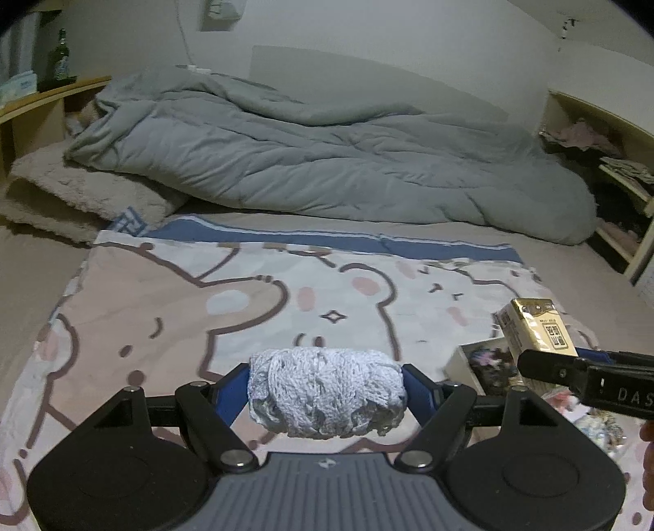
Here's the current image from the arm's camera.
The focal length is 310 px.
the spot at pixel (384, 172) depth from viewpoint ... 0.731m.
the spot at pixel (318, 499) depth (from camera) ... 0.049m.
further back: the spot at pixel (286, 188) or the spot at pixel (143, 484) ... The spot at pixel (286, 188).
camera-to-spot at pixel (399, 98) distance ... 1.011m.
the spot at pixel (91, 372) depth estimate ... 0.291m.
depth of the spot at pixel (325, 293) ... 0.471m.
